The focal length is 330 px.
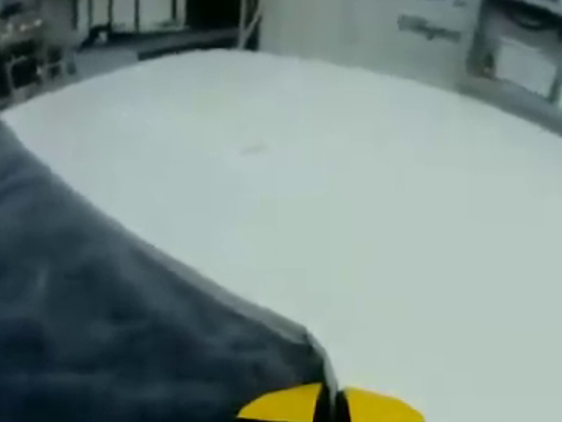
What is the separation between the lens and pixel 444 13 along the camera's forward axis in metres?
1.824

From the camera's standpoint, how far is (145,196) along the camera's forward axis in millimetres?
233

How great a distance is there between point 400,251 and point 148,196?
17.9 cm

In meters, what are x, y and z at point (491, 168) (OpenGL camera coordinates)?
(0.227, 0.051, -0.309)

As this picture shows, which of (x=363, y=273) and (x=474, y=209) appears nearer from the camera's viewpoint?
(x=363, y=273)

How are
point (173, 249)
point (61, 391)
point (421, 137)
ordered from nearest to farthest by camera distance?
point (61, 391) → point (173, 249) → point (421, 137)

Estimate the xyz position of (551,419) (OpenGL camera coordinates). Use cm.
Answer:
(12.2, -9.4, -9.0)

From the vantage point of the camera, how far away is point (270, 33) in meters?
2.495

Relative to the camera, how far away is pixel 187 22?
11.213 ft

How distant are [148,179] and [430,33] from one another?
7.887ft

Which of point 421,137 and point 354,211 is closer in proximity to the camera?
point 354,211

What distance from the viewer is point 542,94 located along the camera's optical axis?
1411 millimetres

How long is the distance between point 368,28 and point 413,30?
1.124 feet

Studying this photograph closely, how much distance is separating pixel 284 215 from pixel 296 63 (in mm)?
667

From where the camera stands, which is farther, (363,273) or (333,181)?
(333,181)

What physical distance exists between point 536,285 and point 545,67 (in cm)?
196.9

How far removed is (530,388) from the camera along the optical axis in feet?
0.350

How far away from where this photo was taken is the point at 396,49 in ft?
7.060

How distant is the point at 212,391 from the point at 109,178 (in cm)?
21.2

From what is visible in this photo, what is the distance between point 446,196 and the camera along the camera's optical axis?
9.81 inches

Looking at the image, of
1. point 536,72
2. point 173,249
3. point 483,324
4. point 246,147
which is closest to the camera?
point 483,324

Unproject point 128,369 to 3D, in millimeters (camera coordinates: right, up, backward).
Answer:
(-67, -66, -120)

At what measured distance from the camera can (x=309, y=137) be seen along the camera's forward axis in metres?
0.335
